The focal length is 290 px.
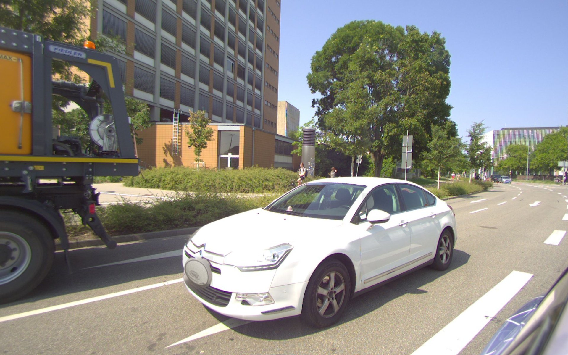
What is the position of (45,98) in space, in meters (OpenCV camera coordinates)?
(-4.24, -1.31, 5.30)

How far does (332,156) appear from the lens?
45090 mm

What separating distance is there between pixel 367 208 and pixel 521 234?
6158 millimetres

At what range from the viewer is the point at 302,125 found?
24650mm

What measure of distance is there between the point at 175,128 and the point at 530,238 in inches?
1011

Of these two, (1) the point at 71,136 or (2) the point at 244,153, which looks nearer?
(1) the point at 71,136

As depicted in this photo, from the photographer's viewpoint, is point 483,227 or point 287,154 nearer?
point 483,227

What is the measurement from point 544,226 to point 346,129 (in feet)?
23.9

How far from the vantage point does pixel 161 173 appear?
18.9 meters

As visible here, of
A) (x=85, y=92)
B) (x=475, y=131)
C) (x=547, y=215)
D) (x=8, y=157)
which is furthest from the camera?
(x=475, y=131)

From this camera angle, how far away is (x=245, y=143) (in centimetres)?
2536

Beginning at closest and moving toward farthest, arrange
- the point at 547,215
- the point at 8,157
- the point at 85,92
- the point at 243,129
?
1. the point at 8,157
2. the point at 85,92
3. the point at 547,215
4. the point at 243,129

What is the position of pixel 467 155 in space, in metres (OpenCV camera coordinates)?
(19.45, -1.83, 30.47)

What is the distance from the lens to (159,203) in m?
7.80

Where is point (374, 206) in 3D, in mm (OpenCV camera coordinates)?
(1310, 434, 4096)

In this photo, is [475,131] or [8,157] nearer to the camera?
[8,157]

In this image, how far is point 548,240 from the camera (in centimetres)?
686

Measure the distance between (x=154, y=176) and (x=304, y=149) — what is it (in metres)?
10.1

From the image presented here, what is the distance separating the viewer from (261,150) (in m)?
28.2

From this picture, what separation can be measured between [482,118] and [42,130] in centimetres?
3440

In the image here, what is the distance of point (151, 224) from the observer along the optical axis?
284 inches

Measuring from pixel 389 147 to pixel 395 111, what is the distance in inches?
151

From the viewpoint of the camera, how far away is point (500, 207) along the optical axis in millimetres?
14158
